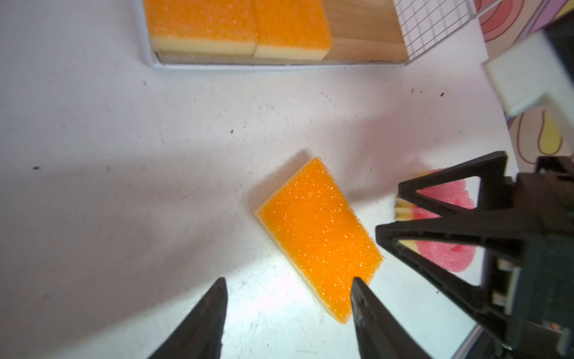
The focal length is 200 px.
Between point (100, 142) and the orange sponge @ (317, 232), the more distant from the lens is the orange sponge @ (317, 232).
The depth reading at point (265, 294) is 0.158 m.
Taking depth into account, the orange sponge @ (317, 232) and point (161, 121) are 0.140 m apart.
